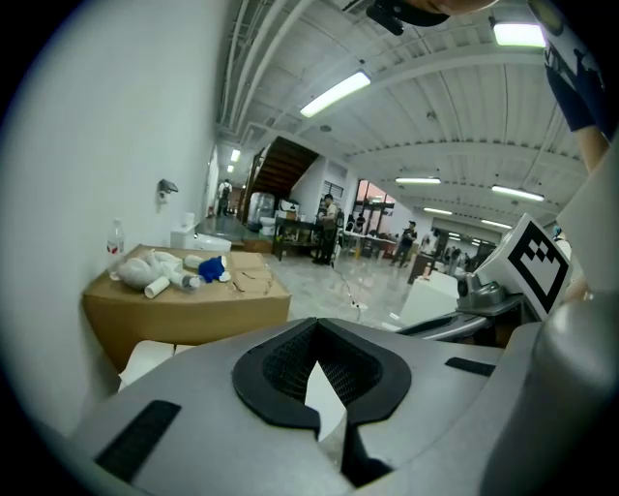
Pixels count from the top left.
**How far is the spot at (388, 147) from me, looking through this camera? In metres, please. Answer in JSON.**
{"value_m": 2.629}

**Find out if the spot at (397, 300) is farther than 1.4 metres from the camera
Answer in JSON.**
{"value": true}

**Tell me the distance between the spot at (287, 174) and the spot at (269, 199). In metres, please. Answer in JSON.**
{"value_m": 0.987}

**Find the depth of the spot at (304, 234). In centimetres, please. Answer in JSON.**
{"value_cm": 355.2}

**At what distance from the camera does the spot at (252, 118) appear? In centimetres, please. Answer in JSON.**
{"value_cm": 217.9}

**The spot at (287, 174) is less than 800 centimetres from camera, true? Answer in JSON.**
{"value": true}

